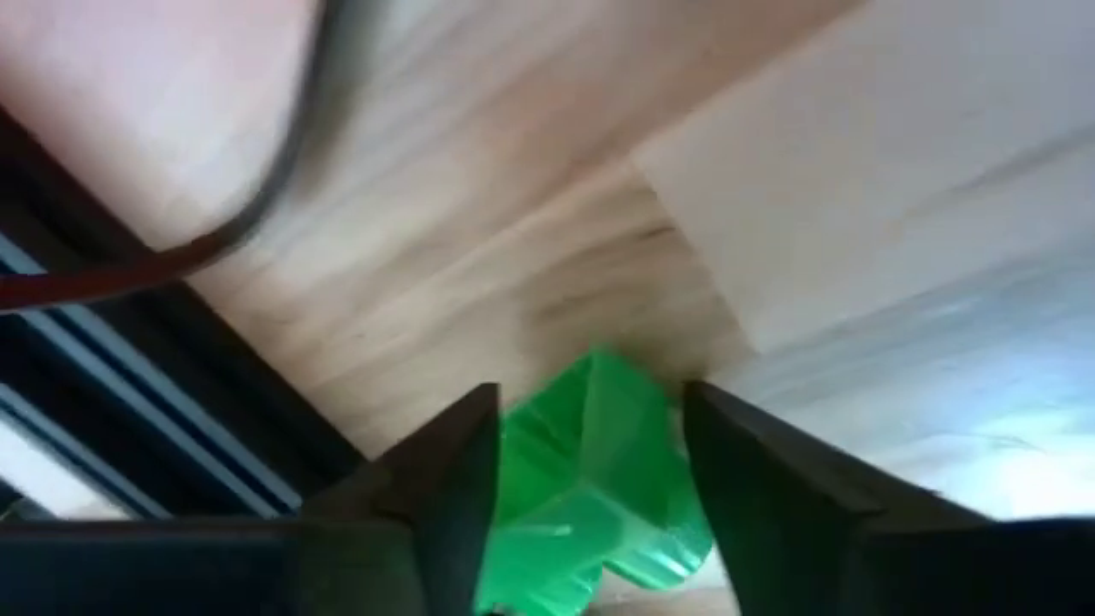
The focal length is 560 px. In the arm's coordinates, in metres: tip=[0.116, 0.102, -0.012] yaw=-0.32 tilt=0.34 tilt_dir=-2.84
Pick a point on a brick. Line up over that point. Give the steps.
Brick: pixel (589, 479)
Spot straight below the gripper: (602, 409)
Offset right in the picture ≈ 0.003 m
Offset up in the picture ≈ 0.009 m, ignoring height (the point only appears below the landing spot because of the viewpoint)
Picture right, in the arm's axes = (cos(yaw), sin(yaw)) = (cos(-0.32), sin(-0.32)) = (0.949, -0.315)
Picture up, in the arm's axes = (-sin(yaw), cos(yaw)) = (0.315, 0.949)
Move = offset right · picture right + offset up · picture up = 0.003 · (0.949, -0.315) + 0.009 · (0.315, 0.949) = (0.006, 0.008) m
Goal = tip + move = (0.116, 0.102) + (0.006, 0.008) = (0.122, 0.110) m
Distance to move = √(0.006² + 0.008²) = 0.010 m
Lined up before moving (within 0.02 m)? 0.010 < 0.02, so yes
